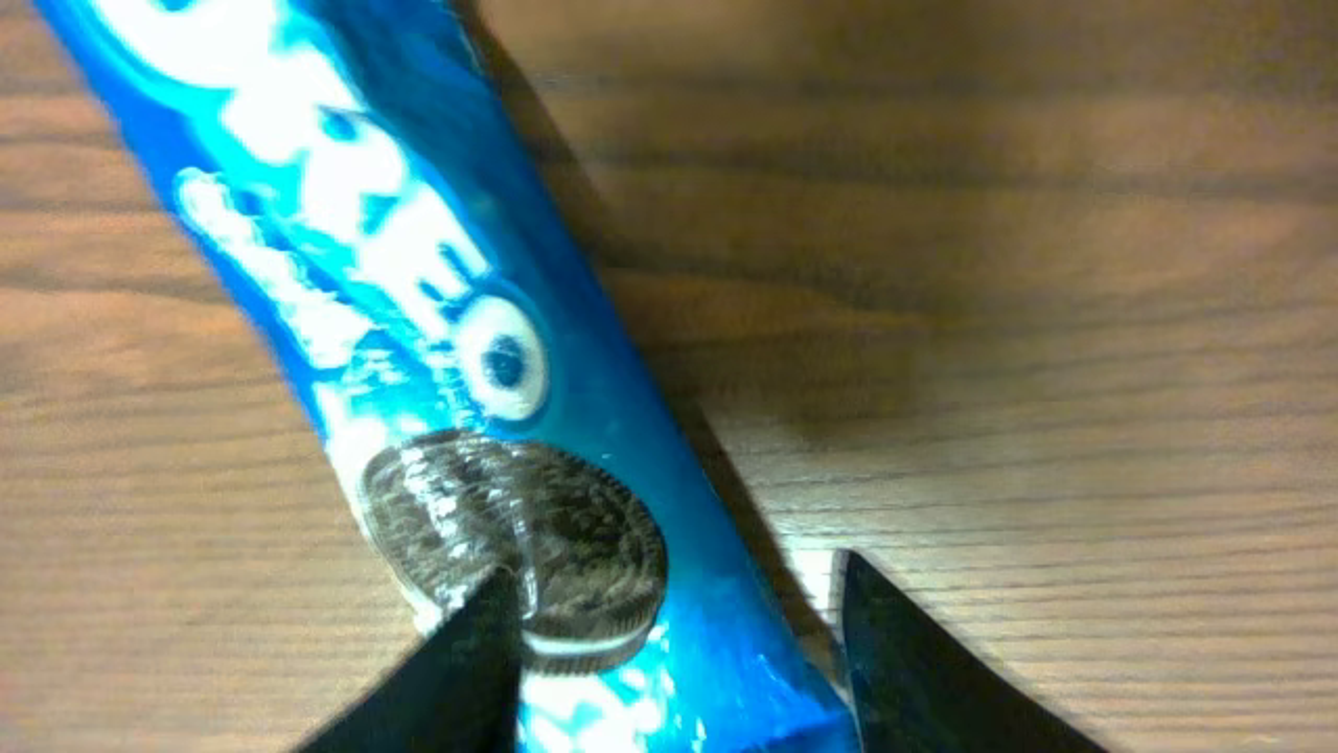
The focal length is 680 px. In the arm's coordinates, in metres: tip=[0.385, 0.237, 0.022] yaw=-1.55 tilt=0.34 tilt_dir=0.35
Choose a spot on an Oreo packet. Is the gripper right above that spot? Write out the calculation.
Oreo packet: at (318, 134)
Going straight down, the gripper lands at: (666, 605)
Gap right in the picture ≈ -0.045 m
Gap up in the picture ≈ 0.067 m
Picture right, in the arm's axes = (cos(yaw), sin(yaw)) = (cos(-1.55), sin(-1.55)) = (0.021, -1.000)
Picture up, in the arm's axes = (-sin(yaw), cos(yaw)) = (1.000, 0.021)
Move = gap right × picture right + gap up × picture up = -0.045 × (0.021, -1.000) + 0.067 × (1.000, 0.021) = (0.066, 0.046) m
Goal = tip + move = (0.385, 0.237) + (0.066, 0.046) = (0.451, 0.283) m
Distance to move = √(0.066² + 0.046²) = 0.080 m
Lined up (within 0.02 m)? 0.080 ≥ 0.02, so no
